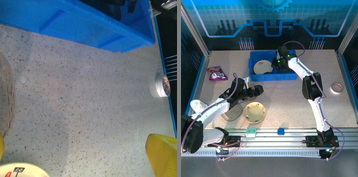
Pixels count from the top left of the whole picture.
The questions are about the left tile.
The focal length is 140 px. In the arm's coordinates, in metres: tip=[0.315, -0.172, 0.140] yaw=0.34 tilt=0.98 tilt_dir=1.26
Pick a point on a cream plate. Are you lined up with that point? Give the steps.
Cream plate: at (33, 172)
Spot straight below the gripper: (9, 132)
Error right in the image ≈ 0.032 m
Error up in the image ≈ -0.051 m
Image right, in the arm's axes = (cos(yaw), sin(yaw)) = (cos(0.34), sin(0.34)) = (0.943, 0.333)
Image up, in the arm's axes = (-sin(yaw), cos(yaw)) = (-0.333, 0.943)
Move = error right × image right + error up × image up = 0.032 × (0.943, 0.333) + (-0.051) × (-0.333, 0.943) = (0.047, -0.037) m
New position = tip + move = (0.315, -0.172) + (0.047, -0.037) = (0.362, -0.209) m
Distance to move = √(0.047² + (-0.037)²) = 0.060 m
Lined up (within 0.02 m)? 0.060 ≥ 0.02, so no
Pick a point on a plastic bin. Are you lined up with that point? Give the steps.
Plastic bin: at (65, 22)
Spot straight below the gripper: (9, 132)
Error right in the image ≈ 0.043 m
Error up in the image ≈ 0.155 m
Image right, in the arm's axes = (cos(yaw), sin(yaw)) = (cos(0.34), sin(0.34)) = (0.943, 0.333)
Image up, in the arm's axes = (-sin(yaw), cos(yaw)) = (-0.333, 0.943)
Move = error right × image right + error up × image up = 0.043 × (0.943, 0.333) + 0.155 × (-0.333, 0.943) = (-0.011, 0.160) m
New position = tip + move = (0.315, -0.172) + (-0.011, 0.160) = (0.304, -0.012) m
Distance to move = √((-0.011)² + 0.160²) = 0.160 m
Lined up (within 0.02 m)? 0.160 ≥ 0.02, so no
